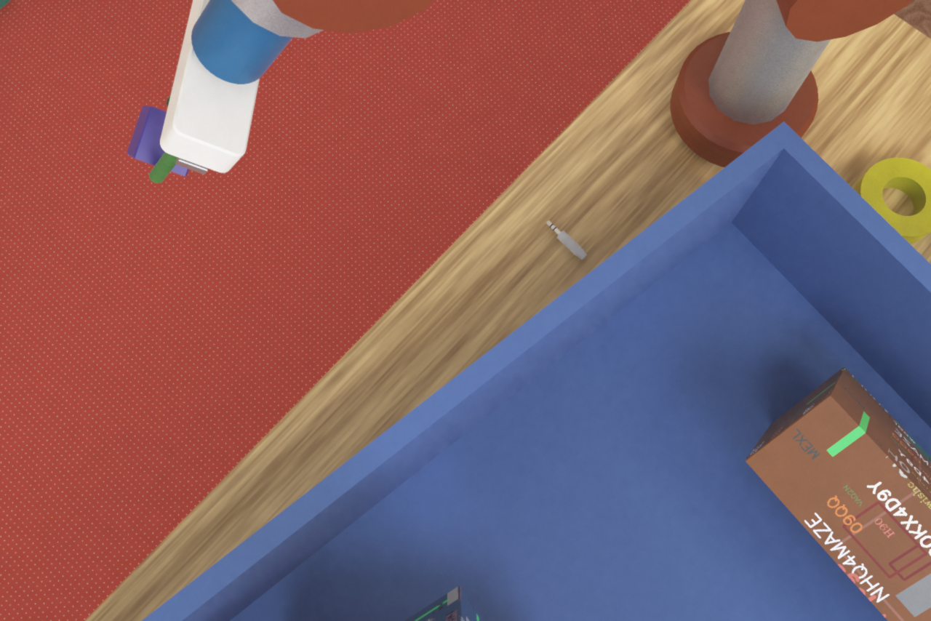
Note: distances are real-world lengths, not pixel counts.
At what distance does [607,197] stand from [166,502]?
1133 millimetres

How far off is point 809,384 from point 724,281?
9.5 cm

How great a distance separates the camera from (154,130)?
549mm

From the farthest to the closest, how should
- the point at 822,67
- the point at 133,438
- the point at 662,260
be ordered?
1. the point at 133,438
2. the point at 822,67
3. the point at 662,260

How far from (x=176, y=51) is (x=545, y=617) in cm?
156.0

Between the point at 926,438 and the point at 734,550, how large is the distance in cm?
16.0

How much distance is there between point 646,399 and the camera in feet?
2.031

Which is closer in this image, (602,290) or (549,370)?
(602,290)

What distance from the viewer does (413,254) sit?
164.8 centimetres

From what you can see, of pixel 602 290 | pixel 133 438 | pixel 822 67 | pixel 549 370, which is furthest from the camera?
pixel 133 438

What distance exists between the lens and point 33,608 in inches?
57.54

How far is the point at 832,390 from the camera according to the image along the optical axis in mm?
512

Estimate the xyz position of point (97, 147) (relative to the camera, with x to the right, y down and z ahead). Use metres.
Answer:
(-0.729, -0.324, 1.723)

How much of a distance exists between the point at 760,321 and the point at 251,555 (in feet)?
1.281

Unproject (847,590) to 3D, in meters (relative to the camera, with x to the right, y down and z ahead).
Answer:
(0.255, 0.187, 0.579)

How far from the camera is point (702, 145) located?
66.1cm

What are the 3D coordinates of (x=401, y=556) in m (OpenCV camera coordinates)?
(-0.044, 0.167, 0.588)

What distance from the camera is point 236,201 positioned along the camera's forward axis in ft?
5.527

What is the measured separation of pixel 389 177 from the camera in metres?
1.697

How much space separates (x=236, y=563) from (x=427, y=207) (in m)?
1.250

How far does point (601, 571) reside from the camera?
1.916 feet

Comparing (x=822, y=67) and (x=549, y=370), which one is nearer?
(x=549, y=370)

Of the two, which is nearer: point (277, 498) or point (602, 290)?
point (602, 290)
